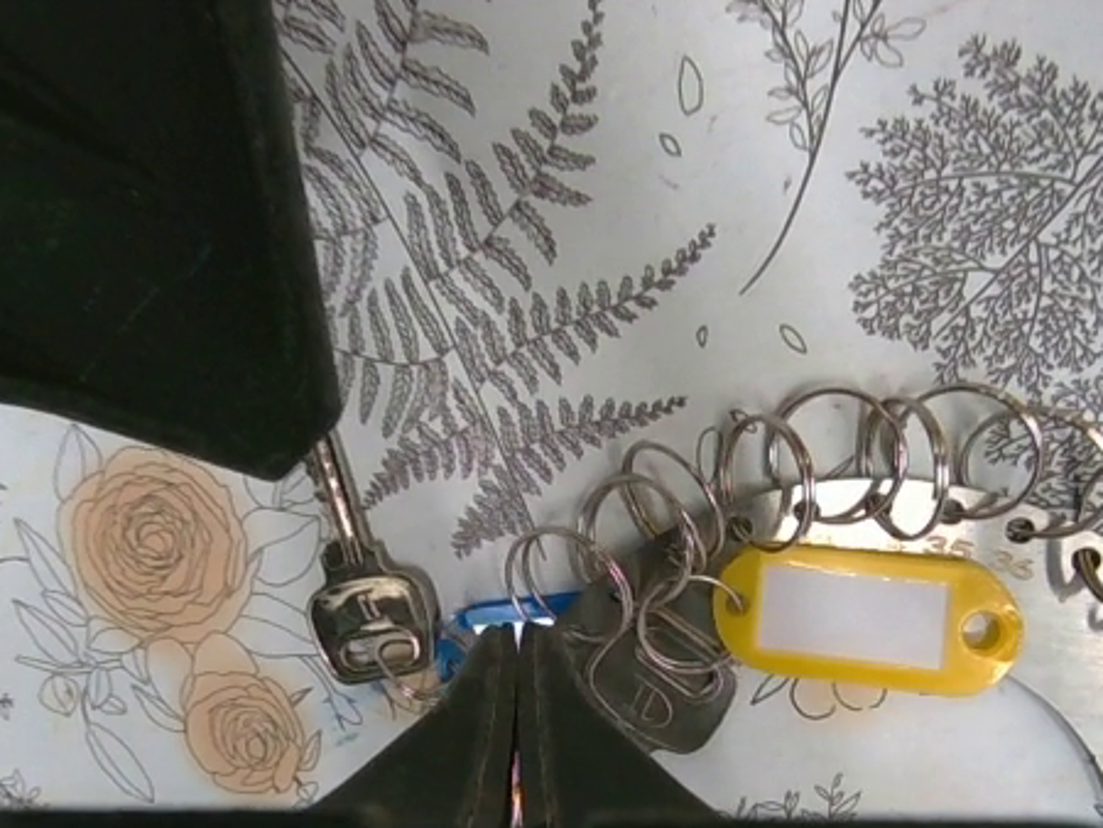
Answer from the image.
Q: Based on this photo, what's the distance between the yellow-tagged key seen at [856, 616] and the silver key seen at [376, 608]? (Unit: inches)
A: 3.4 in
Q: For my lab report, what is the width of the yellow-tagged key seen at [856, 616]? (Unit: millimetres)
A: 21 mm
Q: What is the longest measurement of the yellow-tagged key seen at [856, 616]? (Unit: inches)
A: 1.9 in
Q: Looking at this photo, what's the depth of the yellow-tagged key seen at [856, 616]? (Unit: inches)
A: 6.2 in
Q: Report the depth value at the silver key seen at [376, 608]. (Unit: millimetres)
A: 180 mm
